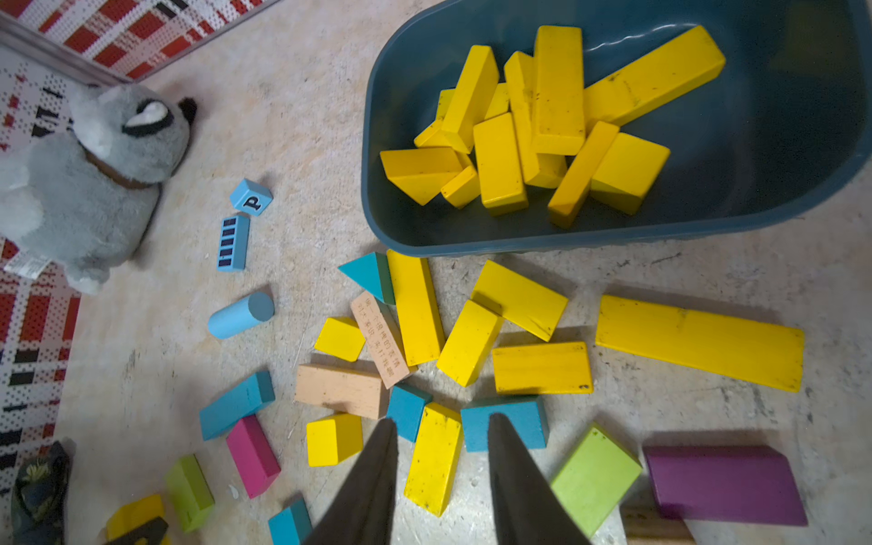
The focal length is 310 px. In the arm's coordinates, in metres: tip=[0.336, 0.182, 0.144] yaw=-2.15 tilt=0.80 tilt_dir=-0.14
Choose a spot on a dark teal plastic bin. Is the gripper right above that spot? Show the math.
Dark teal plastic bin: pixel (767, 139)
Spot straight below the gripper: (512, 395)
Error right in the picture ≈ 0.148 m
Error up in the picture ≈ 0.134 m
Picture right, in the arm's axes = (cos(yaw), sin(yaw)) = (cos(-2.15), sin(-2.15)) = (-0.547, -0.837)
Picture up, in the arm's axes = (-sin(yaw), cos(yaw)) = (0.837, -0.547)
Move = error right × picture right + error up × picture up = 0.148 × (-0.547, -0.837) + 0.134 × (0.837, -0.547) = (0.031, -0.197) m
Goal = tip + move = (0.336, 0.182) + (0.031, -0.197) = (0.367, -0.015) m
Distance to move = √(0.031² + (-0.197)²) = 0.199 m
Lined up (within 0.02 m)? 0.199 ≥ 0.02, so no
